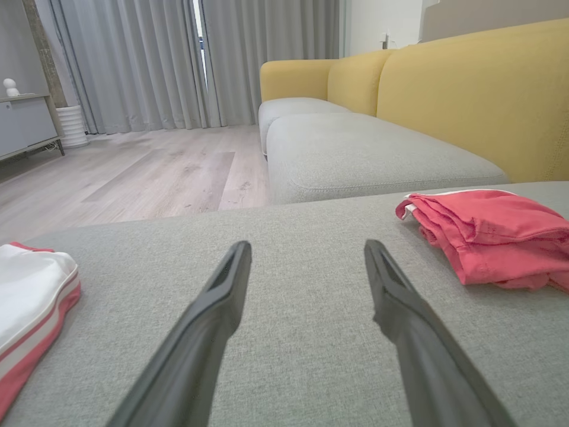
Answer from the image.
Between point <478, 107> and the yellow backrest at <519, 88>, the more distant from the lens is point <478, 107>.
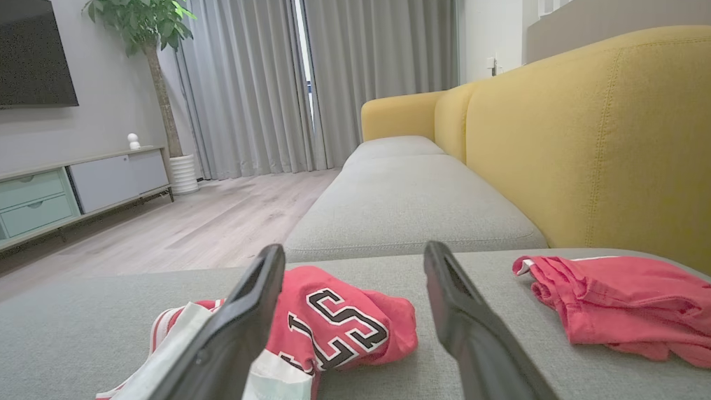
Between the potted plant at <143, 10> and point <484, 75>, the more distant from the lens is the potted plant at <143, 10>.
